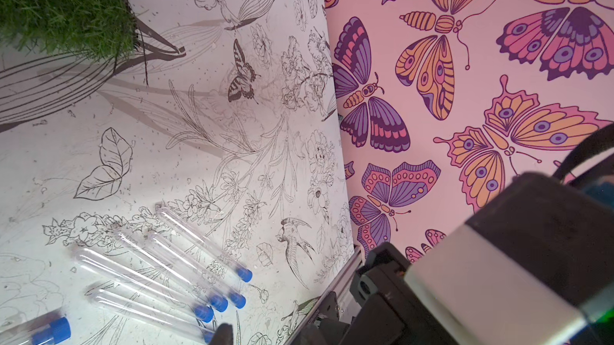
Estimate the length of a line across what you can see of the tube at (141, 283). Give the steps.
Actual size ≈ 15.9 cm
Edge pixels: (74, 252), (213, 317)
Apparent size = √((213 − 74)² + (317 − 252)²) = 153 px
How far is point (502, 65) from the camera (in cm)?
49.6
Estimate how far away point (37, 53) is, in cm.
20.0
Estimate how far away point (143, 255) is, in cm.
25.4
